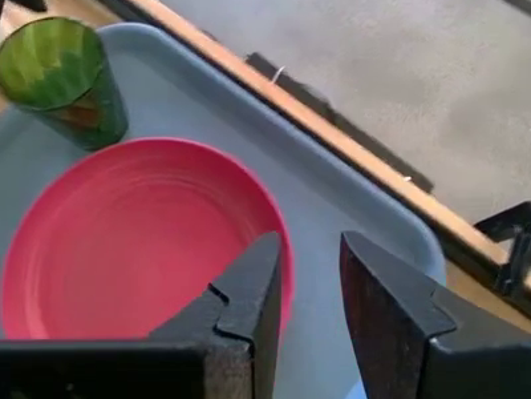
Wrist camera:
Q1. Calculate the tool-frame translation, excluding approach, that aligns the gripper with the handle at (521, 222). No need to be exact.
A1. right 23 cm, down 13 cm

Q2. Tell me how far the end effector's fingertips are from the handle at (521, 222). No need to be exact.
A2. 38 cm

